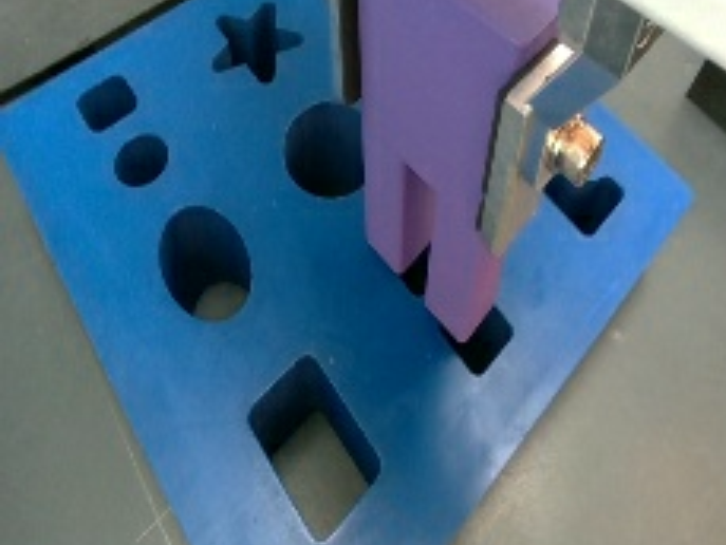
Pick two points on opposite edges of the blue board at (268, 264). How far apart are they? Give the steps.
Physical size ≈ 23.9 cm
Edge pixels: (33, 96), (517, 443)
Apparent size = sqrt((517 - 33)^2 + (443 - 96)^2) = 596 px
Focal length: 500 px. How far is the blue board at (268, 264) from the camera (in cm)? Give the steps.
Distance = focal length * physical size / apparent size = 500 * 23.9 / 596 = 20.1 cm
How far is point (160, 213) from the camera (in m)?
0.205
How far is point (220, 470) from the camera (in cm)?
16.6
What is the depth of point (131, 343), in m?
0.181
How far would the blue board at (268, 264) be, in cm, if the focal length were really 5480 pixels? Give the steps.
Distance = focal length * physical size / apparent size = 5480 * 23.9 / 596 = 219.8 cm
